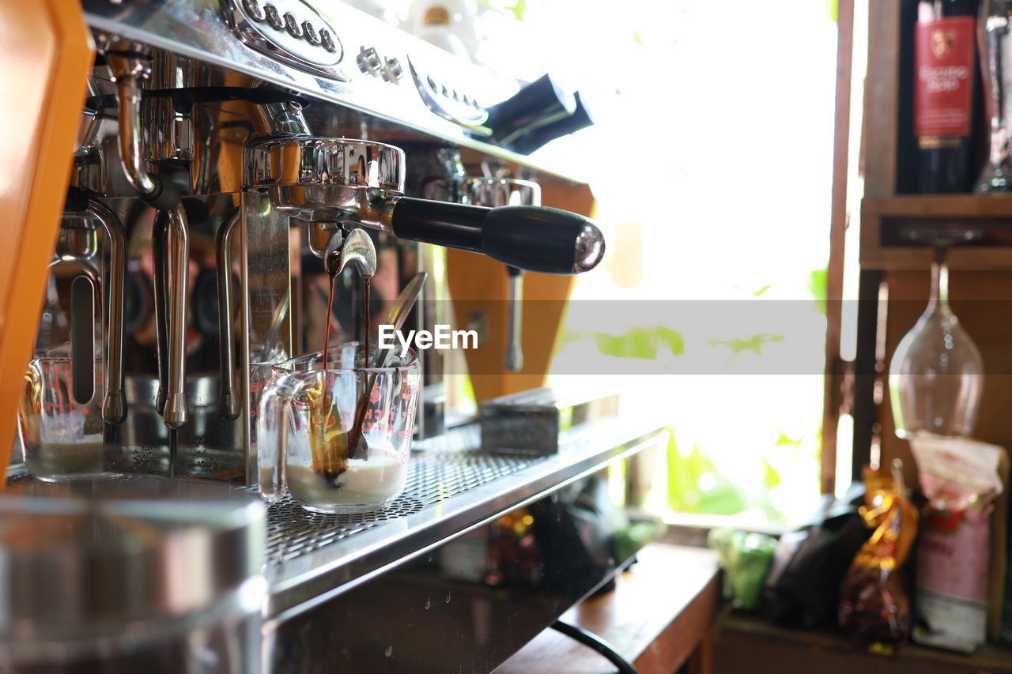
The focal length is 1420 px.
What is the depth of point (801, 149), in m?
1.521
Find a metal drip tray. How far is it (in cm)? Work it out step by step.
Position in the image: (418, 511)
Opposite edges: (8, 481), (661, 430)
Size in the image = sqrt((661 - 8)**2 + (481 - 430)**2) = 655 px
Real size ~ 38.5 cm
Depth = focal length * real size / size in the image = 1420 * 38.5 / 655 = 83.5 cm
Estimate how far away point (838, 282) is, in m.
1.401
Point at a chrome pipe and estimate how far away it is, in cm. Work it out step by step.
Position in the image: (115, 313)
Opposite edges: (100, 201), (116, 422)
Size in the image = sqrt((116 - 100)**2 + (422 - 201)**2) = 222 px
Real size ~ 13.7 cm
Depth = focal length * real size / size in the image = 1420 * 13.7 / 222 = 87.6 cm
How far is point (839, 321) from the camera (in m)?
1.413
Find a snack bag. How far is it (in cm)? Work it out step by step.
Position in the image: (955, 540)
Opposite edges: (949, 648), (960, 439)
Size in the image = sqrt((960 - 949)**2 + (648 - 439)**2) = 209 px
Real size ~ 18.4 cm
Depth = focal length * real size / size in the image = 1420 * 18.4 / 209 = 125.0 cm
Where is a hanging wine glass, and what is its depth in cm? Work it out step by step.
Position in the image: (937, 357)
Opposite edges: (933, 432), (945, 230)
Size in the image = sqrt((945 - 933)**2 + (432 - 230)**2) = 202 px
Real size ~ 18.7 cm
Depth = focal length * real size / size in the image = 1420 * 18.7 / 202 = 131.5 cm
